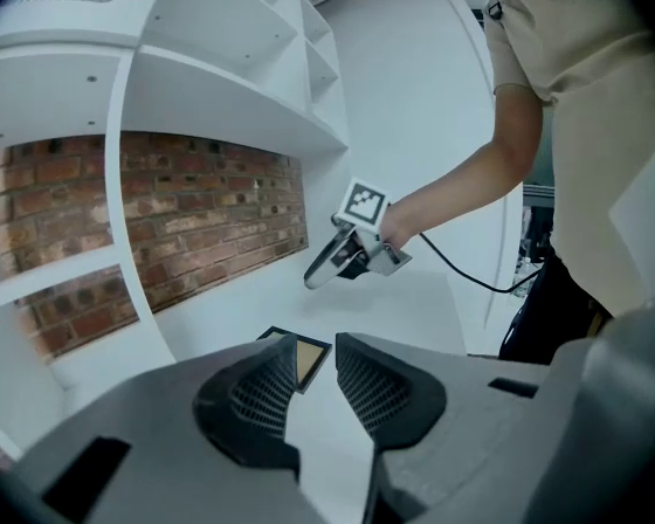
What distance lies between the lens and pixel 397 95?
21.39 inches

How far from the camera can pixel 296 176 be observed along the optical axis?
0.843 meters

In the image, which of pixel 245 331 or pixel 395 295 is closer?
pixel 245 331

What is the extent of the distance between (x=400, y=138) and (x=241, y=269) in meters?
0.821

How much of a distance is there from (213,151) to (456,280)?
116.4cm

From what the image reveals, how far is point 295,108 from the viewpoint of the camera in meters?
0.323

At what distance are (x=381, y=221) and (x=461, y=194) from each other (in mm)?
127

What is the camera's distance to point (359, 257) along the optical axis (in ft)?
0.955

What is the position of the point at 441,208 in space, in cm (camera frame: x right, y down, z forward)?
(17.3, -7.8, 23.7)

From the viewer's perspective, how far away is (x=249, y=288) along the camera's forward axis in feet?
1.783

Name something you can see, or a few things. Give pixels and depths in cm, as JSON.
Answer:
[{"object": "brick wall", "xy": [174, 221], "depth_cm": 38.1}]

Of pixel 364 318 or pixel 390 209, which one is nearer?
pixel 390 209

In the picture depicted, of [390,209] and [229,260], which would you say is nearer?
[390,209]

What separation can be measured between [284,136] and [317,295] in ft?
1.674

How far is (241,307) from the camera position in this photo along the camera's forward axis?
49.5 cm

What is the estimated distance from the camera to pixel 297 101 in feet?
1.123

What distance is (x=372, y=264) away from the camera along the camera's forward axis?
0.292m

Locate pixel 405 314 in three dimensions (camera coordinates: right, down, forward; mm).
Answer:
(196, 132, 423)
